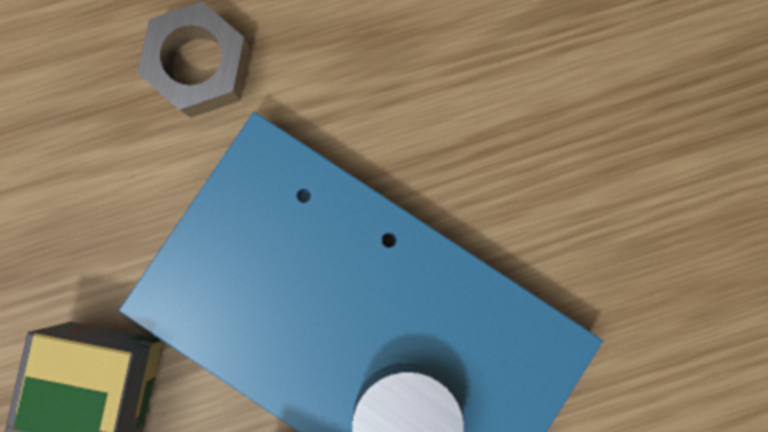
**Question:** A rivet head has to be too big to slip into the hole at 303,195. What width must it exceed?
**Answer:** around 0.006 meters

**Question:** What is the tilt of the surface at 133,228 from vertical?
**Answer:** around 90°

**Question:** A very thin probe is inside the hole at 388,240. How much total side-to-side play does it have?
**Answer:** around 0.006 meters

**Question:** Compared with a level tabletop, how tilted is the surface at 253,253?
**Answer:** around 0°

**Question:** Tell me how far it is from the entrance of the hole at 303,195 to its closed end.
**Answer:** around 0.010 meters

